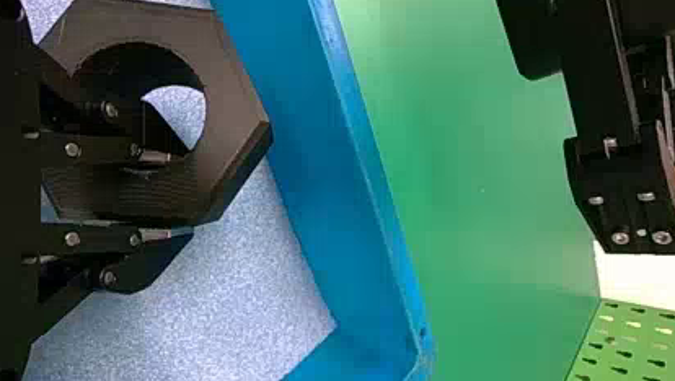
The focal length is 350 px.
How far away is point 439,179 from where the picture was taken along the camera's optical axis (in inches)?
16.95

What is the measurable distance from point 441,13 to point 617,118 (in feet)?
1.283

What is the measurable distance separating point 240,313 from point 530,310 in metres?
0.542

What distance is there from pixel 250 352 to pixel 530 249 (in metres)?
0.526

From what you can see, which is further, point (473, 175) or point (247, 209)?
point (473, 175)

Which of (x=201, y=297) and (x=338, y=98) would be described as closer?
(x=338, y=98)

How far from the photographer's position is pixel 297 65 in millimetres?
213

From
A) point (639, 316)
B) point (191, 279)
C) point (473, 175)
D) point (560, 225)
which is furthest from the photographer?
point (639, 316)

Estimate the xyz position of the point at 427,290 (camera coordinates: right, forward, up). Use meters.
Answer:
(0.106, 0.412, -0.118)

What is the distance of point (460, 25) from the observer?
47.5 cm

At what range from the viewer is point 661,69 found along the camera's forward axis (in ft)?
0.391

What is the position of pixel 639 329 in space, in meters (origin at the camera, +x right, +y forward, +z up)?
(0.670, 0.771, -0.309)

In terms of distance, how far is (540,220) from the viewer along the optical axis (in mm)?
633

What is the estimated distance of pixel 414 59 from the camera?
15.99 inches

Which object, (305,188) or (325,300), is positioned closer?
(305,188)

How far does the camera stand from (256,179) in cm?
26.6

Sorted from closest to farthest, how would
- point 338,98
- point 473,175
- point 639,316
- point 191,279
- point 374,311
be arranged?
1. point 338,98
2. point 191,279
3. point 374,311
4. point 473,175
5. point 639,316

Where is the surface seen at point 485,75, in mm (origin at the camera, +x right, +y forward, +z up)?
(215, 514, 168)

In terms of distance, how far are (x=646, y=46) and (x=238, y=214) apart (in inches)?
9.13

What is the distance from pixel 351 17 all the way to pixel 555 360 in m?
0.725

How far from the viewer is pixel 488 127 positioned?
51.6cm

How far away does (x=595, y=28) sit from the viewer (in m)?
0.106

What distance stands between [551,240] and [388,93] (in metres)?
0.498
